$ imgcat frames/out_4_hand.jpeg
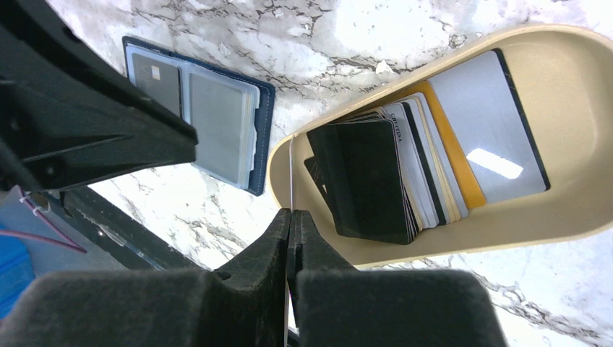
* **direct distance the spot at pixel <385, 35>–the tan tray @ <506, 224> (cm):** 12.9
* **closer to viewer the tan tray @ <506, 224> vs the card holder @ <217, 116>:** tan tray
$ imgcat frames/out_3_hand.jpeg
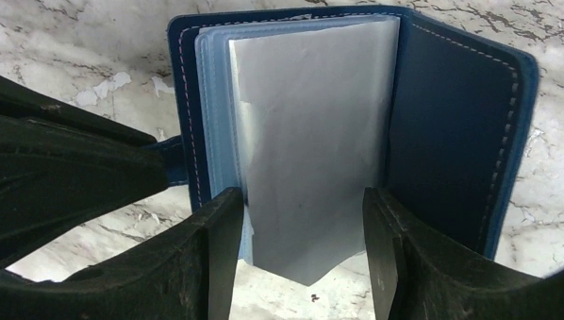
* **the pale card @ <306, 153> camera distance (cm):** 14.0
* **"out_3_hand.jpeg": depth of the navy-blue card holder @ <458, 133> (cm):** 10.9
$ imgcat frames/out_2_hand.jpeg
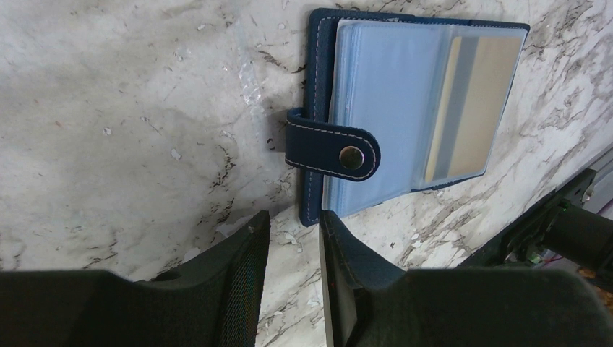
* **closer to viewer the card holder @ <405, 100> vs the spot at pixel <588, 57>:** card holder @ <405, 100>
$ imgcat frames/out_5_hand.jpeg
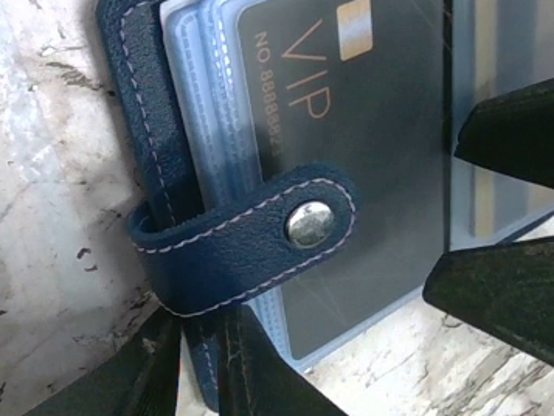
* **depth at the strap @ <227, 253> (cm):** 12.1
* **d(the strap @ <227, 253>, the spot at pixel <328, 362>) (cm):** 8.2
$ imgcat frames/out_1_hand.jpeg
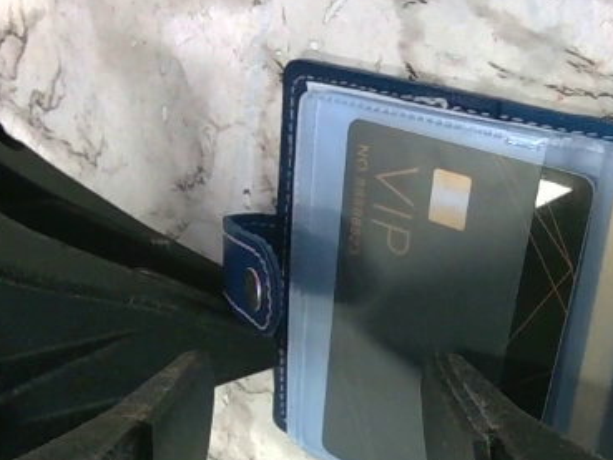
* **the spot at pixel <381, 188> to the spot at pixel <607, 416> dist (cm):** 6.4
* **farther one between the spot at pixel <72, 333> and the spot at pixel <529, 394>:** spot at pixel <72, 333>
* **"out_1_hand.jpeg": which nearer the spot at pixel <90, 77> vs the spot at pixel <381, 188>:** spot at pixel <381, 188>
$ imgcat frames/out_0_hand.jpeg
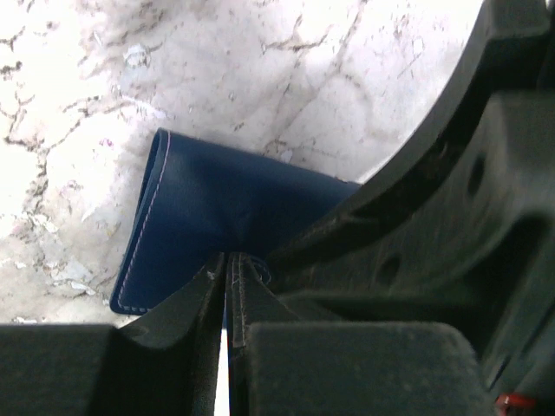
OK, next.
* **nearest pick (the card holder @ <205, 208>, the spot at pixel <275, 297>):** spot at pixel <275, 297>
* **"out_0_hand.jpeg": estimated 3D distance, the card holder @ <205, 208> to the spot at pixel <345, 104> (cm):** 8.2
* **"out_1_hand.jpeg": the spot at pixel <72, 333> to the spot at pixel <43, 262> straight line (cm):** 1.9
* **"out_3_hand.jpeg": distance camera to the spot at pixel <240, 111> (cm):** 12.7
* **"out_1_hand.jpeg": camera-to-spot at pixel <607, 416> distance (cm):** 12.9
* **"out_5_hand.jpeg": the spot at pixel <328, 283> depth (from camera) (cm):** 15.9
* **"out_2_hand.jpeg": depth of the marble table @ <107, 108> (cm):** 10.2
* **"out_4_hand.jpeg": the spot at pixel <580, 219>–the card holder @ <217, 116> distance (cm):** 24.5
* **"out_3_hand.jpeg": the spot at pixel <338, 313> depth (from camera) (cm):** 22.1
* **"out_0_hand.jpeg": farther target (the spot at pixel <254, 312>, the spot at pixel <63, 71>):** spot at pixel <63, 71>
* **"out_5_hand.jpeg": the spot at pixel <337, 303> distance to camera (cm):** 16.4
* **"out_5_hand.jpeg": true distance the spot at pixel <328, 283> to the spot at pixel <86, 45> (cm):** 7.8
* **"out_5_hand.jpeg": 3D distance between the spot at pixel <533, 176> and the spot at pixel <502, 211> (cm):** 2.6
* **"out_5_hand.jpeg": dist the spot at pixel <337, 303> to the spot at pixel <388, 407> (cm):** 7.4
